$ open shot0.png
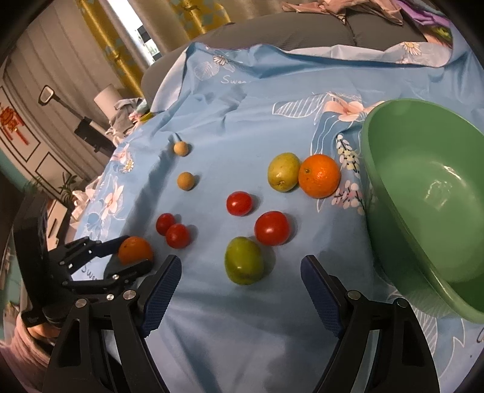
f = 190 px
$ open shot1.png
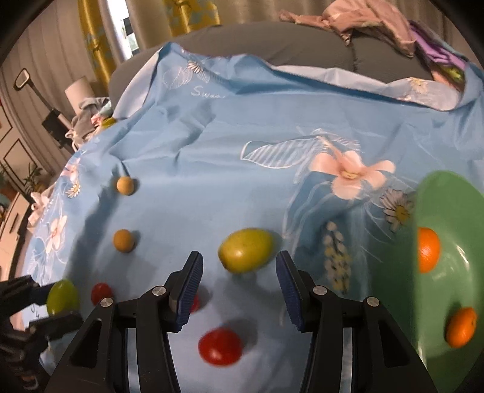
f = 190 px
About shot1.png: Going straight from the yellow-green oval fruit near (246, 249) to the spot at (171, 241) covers 9.1 centimeters.
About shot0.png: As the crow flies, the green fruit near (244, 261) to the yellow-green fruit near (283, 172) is 9.4 centimeters.
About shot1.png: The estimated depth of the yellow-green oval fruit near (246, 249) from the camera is 13.4 centimeters.
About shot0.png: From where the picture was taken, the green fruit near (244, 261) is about 14.1 centimeters away.
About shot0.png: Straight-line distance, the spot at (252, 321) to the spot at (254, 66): 54.8 centimeters.
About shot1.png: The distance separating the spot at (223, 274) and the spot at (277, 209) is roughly 8.2 centimeters.
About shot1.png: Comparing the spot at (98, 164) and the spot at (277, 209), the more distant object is the spot at (98, 164).
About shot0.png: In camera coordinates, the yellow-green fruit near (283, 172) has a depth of 18.0 centimeters.
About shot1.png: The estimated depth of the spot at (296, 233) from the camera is 16.3 centimeters.
